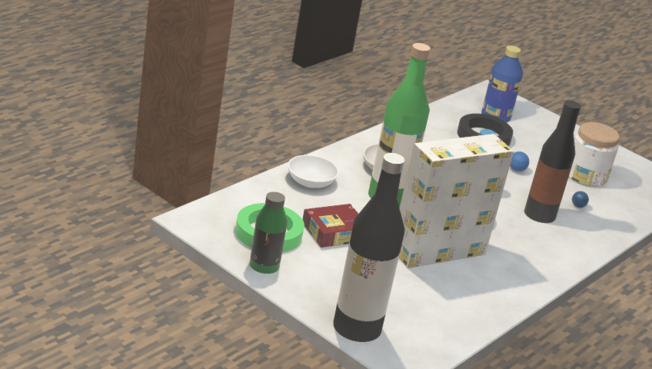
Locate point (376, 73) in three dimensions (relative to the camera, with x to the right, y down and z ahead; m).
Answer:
(0.184, -0.405, 4.420)

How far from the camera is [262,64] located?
4.328 m

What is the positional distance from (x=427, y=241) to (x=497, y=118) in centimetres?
58.0

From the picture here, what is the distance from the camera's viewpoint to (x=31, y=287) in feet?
9.937

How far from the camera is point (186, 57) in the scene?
10.551ft

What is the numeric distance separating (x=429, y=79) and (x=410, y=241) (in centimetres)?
250.5

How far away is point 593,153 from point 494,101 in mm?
279

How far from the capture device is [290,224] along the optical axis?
205.3 centimetres

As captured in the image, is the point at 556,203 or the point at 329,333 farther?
the point at 556,203

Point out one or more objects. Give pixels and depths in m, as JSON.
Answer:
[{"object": "ball", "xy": [520, 161], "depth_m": 2.344}]

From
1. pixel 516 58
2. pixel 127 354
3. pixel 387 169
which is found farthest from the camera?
pixel 127 354

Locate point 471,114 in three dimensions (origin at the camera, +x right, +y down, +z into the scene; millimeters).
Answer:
(300, -143, 2497)

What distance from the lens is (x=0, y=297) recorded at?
9.753ft

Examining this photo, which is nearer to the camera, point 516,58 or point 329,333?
point 329,333

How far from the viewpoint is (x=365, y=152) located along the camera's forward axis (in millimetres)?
2289

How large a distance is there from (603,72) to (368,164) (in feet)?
8.966

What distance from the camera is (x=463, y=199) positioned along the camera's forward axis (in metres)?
1.992

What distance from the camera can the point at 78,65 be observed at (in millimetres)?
4094
